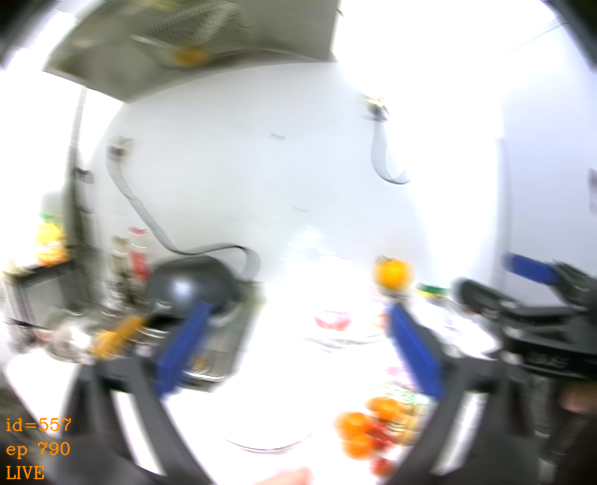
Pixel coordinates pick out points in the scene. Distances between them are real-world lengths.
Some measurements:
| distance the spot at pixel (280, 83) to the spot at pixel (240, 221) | 49 cm. |
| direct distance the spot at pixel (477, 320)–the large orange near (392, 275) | 58 cm. |
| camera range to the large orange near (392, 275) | 60 cm. |
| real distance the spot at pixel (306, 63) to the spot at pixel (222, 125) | 36 cm. |
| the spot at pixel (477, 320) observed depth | 72 cm. |
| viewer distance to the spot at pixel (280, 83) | 63 cm. |
